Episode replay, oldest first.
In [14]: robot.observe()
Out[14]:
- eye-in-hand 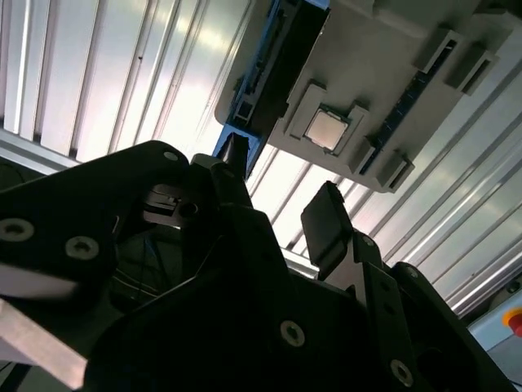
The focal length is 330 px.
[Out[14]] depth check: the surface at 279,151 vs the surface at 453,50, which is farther It would be the surface at 279,151.
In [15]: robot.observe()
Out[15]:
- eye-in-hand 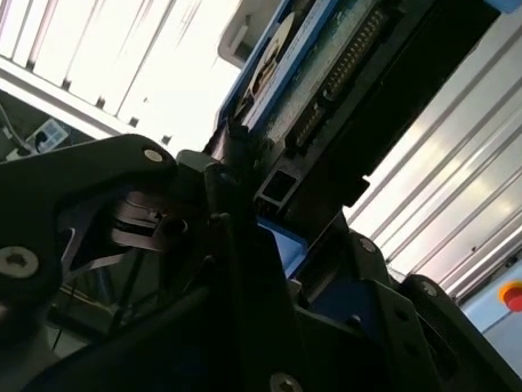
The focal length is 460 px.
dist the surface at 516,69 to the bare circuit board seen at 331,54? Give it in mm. Best guess: 433 millimeters.
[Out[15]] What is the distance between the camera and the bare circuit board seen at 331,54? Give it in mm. 115 millimeters from the camera.
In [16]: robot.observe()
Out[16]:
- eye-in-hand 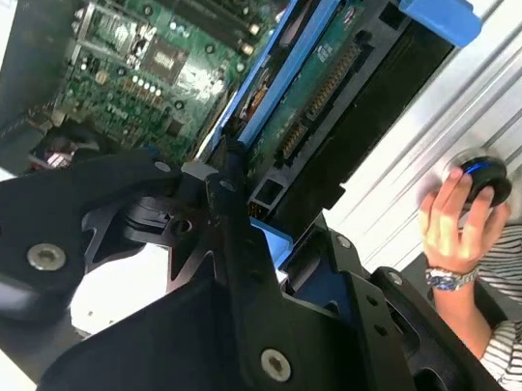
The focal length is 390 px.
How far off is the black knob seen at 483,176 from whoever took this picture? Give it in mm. About 470 millimeters.
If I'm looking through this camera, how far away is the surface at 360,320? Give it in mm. About 86 millimeters from the camera.
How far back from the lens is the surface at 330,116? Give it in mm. That's 115 millimeters.
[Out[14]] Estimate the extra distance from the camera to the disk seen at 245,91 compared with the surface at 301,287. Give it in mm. Approximately 77 millimeters.
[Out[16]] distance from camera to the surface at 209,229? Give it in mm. About 100 millimeters from the camera.
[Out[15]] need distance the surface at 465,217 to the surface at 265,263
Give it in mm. 529 millimeters
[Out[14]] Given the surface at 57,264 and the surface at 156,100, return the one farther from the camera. The more distant is the surface at 156,100.
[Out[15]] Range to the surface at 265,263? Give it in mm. 89 millimeters, roughly.
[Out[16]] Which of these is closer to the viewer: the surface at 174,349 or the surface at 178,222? The surface at 174,349 is nearer.
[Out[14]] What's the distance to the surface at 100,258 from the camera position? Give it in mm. Roughly 63 millimeters.
